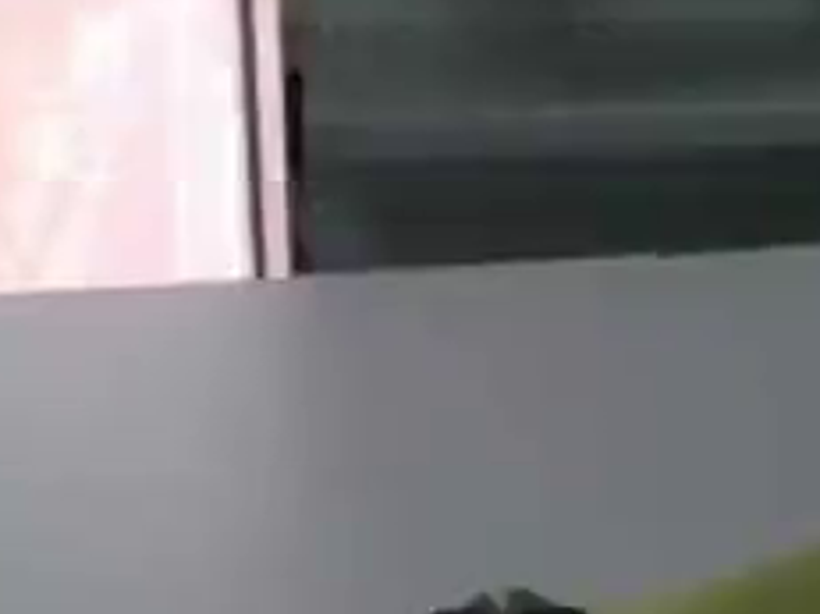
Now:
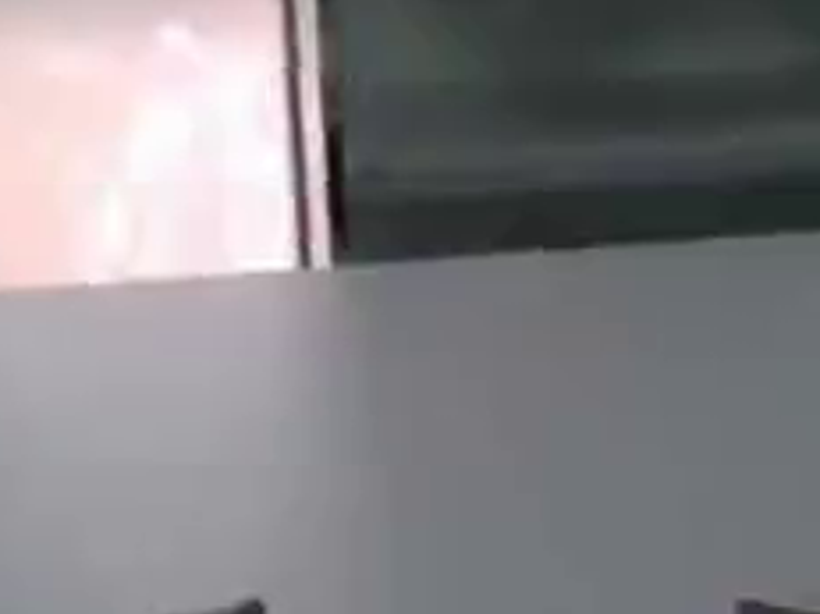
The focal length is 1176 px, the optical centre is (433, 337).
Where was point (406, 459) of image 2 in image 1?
[393, 590]
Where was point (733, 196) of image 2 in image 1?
[712, 155]
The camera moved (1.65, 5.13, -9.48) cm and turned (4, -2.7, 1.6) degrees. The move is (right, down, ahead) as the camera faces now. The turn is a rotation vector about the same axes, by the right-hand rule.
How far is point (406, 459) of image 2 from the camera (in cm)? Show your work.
Same point in image 1: (393, 590)
Lens distortion: small
Corrected for the turn = (393, 590) rotated by (-4, 2.7, -1.6) degrees = (457, 678)
Parallax in y = 678 − 459 = 219 px
Pixels from centre = 678 − 337 = 341 px
Depth = (focal length × move down − pixels from centre × move ahead) ÷ parallax = (1176 × 5.13 − 341 × (-9.48)) ÷ 219 = (6032.88 − (-3232.68)) ÷ 219 = 9265.56 ÷ 219 = 42.3 cm
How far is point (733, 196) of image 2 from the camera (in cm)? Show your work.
Same point in image 1: (712, 155)
Lens distortion: small
Corrected for the turn = (712, 155) rotated by (-4, 2.7, -1.6) degrees = (764, 228)
Parallax in y = 228 − 196 = 32 px
Pixels from centre = 228 − 337 = -109 px
Depth = (focal length × move down − pixels from centre × move ahead) ÷ parallax = (1176 × 5.13 − (-109) × (-9.48)) ÷ 32 = (6032.88 − 1033.32) ÷ 32 = 4999.56 ÷ 32 = 156.2 cm
